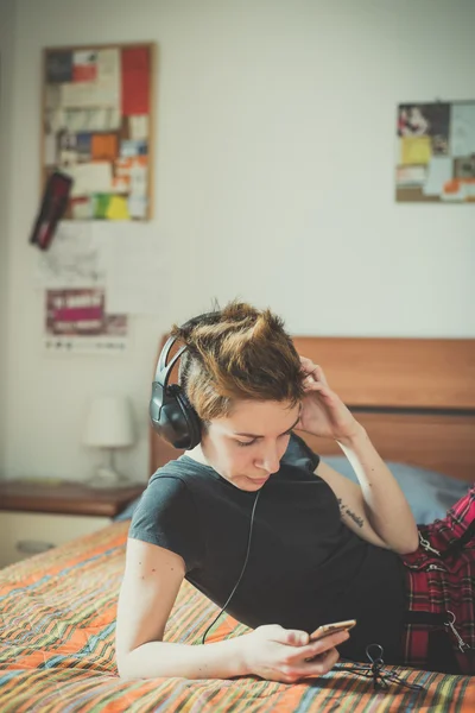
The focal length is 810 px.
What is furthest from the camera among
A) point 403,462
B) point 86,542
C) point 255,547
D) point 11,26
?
point 11,26

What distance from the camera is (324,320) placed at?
9.84 feet

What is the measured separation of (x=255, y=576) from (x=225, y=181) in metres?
2.16

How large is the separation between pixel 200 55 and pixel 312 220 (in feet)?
2.58

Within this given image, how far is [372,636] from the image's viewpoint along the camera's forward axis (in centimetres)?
126

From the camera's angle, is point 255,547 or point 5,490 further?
point 5,490

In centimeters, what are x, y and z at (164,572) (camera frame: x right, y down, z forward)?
(-10, 28, 106)

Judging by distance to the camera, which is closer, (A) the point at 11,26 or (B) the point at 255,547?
(B) the point at 255,547

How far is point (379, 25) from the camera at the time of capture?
295 centimetres

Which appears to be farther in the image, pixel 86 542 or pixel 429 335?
pixel 429 335

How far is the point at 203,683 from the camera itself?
3.44ft

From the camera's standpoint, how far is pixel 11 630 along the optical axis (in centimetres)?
146

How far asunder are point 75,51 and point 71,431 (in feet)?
4.99

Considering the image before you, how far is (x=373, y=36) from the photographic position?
9.69 ft

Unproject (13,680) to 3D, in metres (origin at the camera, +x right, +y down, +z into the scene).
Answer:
(-0.28, 0.41, 1.01)

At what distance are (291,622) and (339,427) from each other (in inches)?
12.8

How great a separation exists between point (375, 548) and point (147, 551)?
47 cm

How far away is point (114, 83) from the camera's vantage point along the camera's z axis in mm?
3193

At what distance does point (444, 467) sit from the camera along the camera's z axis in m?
2.79

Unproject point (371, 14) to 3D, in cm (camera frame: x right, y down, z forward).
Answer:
(49, -125, 295)

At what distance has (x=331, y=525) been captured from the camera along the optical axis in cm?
131

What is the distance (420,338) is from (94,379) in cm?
128

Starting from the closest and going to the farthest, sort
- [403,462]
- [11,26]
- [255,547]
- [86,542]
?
[255,547] → [86,542] → [403,462] → [11,26]
